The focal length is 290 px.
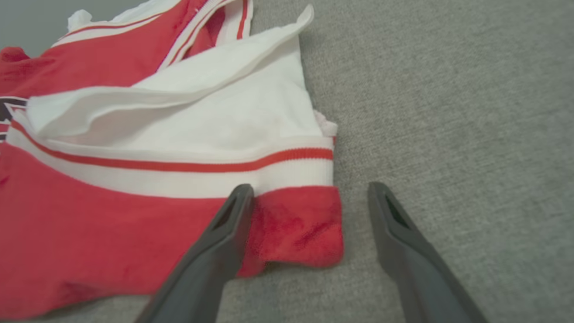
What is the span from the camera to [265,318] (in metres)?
0.09

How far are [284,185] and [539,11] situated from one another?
136mm

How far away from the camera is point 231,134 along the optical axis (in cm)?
11.5

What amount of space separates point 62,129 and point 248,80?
0.08 meters

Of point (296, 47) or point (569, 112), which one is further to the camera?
point (296, 47)

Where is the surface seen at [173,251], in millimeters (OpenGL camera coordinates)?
(-41, -32, -104)

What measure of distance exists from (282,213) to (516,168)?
0.08 metres

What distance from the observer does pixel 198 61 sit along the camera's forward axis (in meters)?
0.15

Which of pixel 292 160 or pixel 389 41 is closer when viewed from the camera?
pixel 292 160

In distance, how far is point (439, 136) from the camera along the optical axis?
0.10 meters

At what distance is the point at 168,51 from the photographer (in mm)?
188

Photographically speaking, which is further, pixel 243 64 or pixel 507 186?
pixel 243 64

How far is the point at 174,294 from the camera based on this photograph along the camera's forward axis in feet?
0.21

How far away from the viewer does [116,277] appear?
0.10 metres

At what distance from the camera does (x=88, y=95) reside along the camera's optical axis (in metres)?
0.12

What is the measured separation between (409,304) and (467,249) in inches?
1.03

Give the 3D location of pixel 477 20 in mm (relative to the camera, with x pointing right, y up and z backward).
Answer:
(87, 65, -127)
